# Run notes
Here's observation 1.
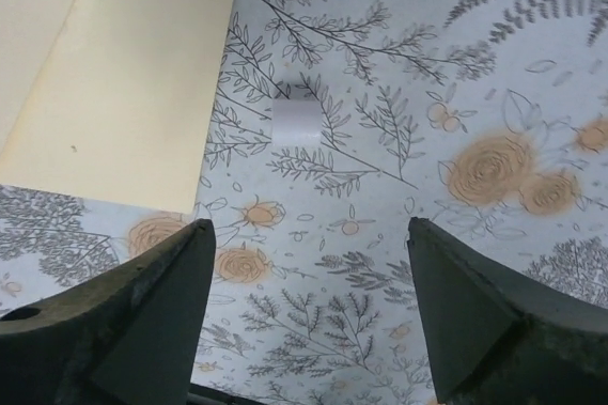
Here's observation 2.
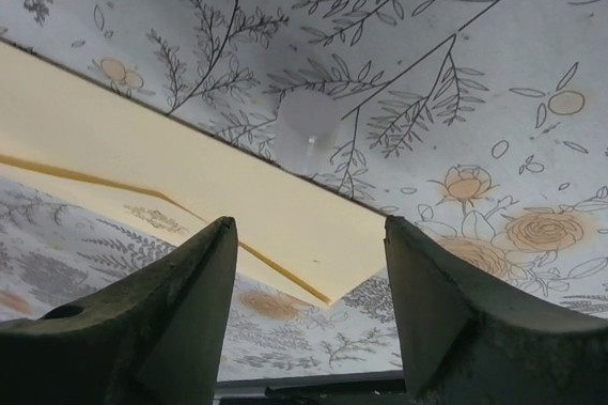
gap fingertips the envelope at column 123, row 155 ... 10.1 cm.
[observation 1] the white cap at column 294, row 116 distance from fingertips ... 6.9 cm.
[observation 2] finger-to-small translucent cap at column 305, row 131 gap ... 3.5 cm.
